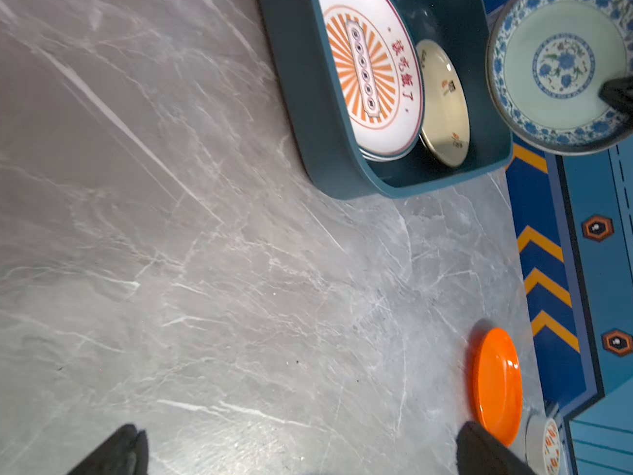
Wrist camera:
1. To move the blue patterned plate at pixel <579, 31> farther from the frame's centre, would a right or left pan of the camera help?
Left
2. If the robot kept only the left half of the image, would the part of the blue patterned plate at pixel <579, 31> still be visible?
No
